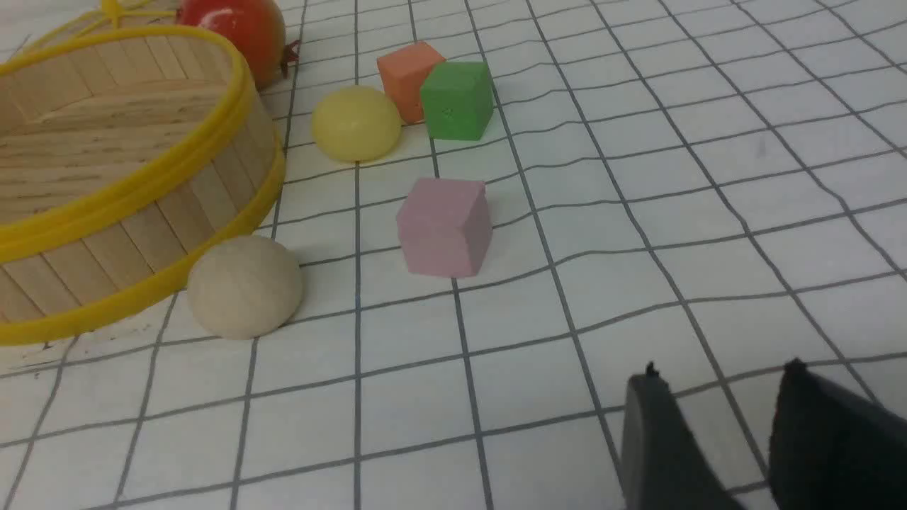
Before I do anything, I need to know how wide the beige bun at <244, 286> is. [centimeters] 5.4
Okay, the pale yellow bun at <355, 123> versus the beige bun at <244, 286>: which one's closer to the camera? beige bun
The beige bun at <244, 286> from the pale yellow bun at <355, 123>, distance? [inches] 5.6
